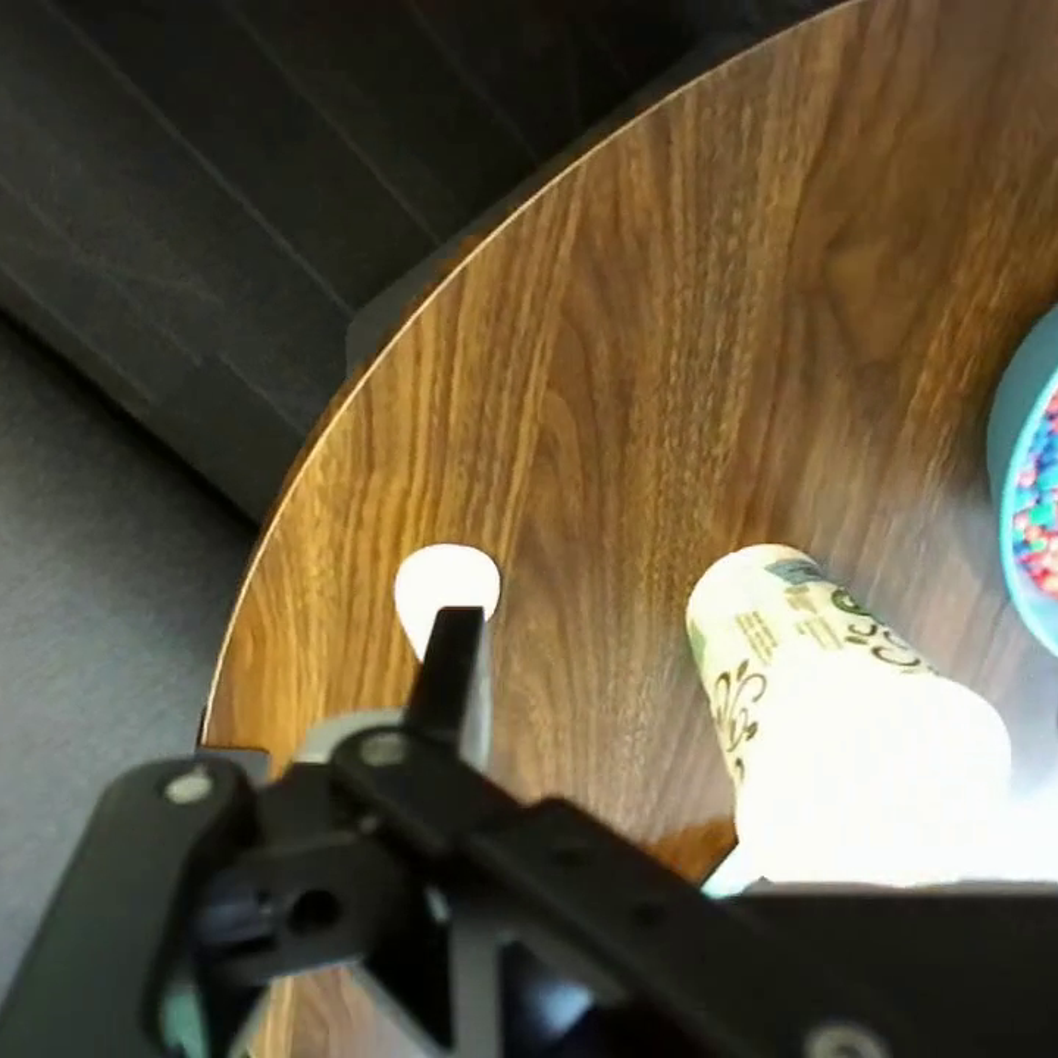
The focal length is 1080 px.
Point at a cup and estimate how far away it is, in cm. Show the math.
Position in the image: (785, 661)
Edge pixels: (714, 725), (990, 703)
Apparent size = √((990 − 714)² + (725 − 703)²) = 277 px
Real size ≈ 8.7 cm
Distance from the camera = focal length × real size / apparent size = 1080 × 8.7 / 277 = 33.9 cm
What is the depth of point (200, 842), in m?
0.099
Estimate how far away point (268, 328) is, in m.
1.368
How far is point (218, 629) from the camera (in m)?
1.192
